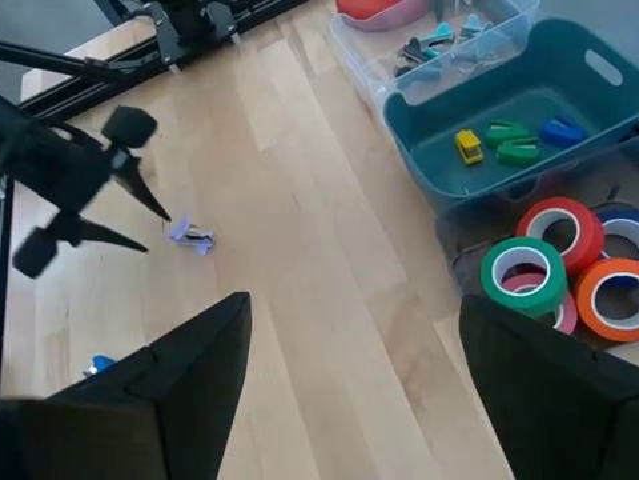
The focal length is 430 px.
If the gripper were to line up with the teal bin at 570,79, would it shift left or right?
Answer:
right
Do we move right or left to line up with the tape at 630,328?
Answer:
right
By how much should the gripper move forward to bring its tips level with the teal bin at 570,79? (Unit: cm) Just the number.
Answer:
37.0
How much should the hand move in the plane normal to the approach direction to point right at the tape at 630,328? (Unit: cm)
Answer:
right 21.6, down 11.7
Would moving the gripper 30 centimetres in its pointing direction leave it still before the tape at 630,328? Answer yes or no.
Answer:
no
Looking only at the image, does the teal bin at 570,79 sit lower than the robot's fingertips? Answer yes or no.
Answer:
no
